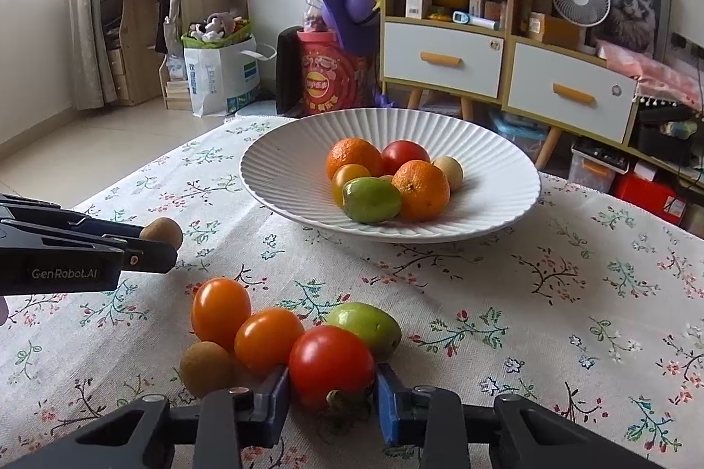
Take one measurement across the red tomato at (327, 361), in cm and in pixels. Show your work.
True size ≈ 2.5 cm
Opposite edges: (312, 327), (341, 392)
Size in pixels = √((341 - 312)² + (392 - 327)²) = 71 px
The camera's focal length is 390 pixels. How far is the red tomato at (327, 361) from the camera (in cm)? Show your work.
Distance = focal length × true size / size in pixels = 390 × 2.5 / 71 = 13.7 cm
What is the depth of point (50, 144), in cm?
150.1
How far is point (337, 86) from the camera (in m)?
1.214
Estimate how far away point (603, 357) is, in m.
0.170
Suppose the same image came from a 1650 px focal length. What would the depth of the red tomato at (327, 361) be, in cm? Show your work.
Distance = focal length × true size / size in pixels = 1650 × 2.5 / 71 = 58.1 cm
